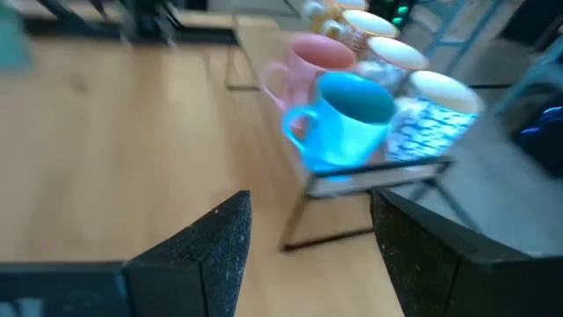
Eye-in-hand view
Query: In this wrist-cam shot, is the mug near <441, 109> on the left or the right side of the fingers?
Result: Right
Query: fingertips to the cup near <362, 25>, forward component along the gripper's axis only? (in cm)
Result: 35.7 cm
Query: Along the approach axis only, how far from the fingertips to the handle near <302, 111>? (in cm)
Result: 18.2 cm
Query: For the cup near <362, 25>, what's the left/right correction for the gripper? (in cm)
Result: 10.7 cm right
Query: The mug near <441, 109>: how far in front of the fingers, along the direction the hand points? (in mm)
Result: 204 mm
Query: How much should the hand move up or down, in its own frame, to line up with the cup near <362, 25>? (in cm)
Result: 9.0 cm up
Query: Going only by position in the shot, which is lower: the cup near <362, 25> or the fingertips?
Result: The fingertips
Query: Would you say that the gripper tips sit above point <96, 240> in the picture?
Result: Yes
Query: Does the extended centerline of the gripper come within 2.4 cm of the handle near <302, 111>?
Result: Yes
